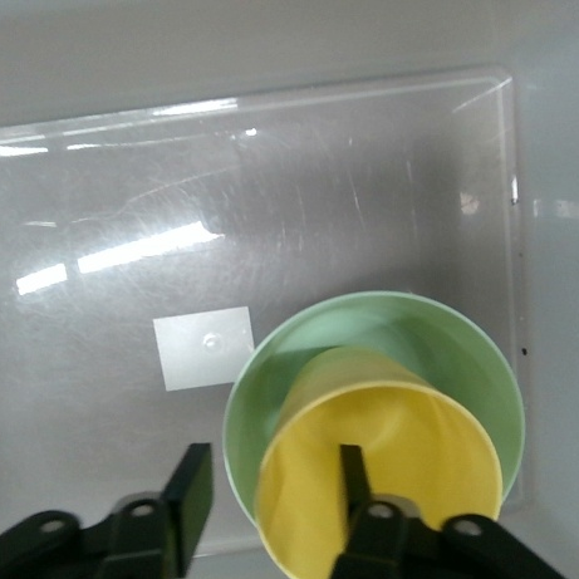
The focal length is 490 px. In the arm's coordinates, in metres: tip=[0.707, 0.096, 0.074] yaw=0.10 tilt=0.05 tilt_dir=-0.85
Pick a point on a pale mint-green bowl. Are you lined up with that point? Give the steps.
Pale mint-green bowl: pixel (418, 332)
Spot straight below the gripper: (273, 490)
Offset right in the picture ≈ 0.066 m
Offset up in the picture ≈ 0.041 m
Picture right, in the arm's axes = (cos(yaw), sin(yaw)) = (cos(0.10), sin(0.10)) = (0.995, 0.100)
Picture up, in the arm's axes = (-sin(yaw), cos(yaw)) = (-0.100, 0.995)
Move = offset right × picture right + offset up × picture up = 0.066 × (0.995, 0.100) + 0.041 × (-0.100, 0.995) = (0.062, 0.047) m
Goal = tip + move = (0.707, 0.096) + (0.062, 0.047) = (0.769, 0.143) m
Length of the move = √(0.062² + 0.047²) = 0.078 m
Lined up (within 0.02 m)? 0.078 ≥ 0.02, so no
